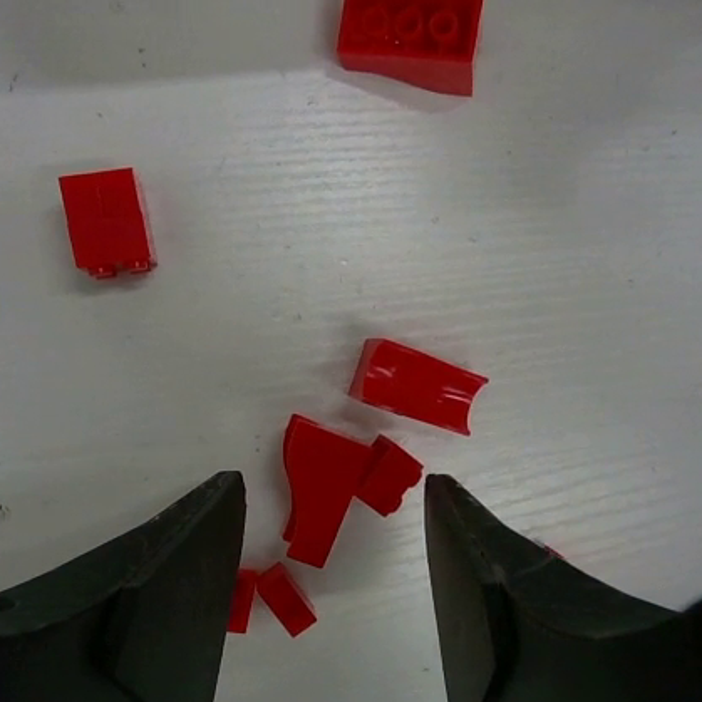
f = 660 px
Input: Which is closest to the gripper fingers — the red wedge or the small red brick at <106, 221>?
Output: the red wedge
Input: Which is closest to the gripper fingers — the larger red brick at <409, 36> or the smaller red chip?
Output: the smaller red chip
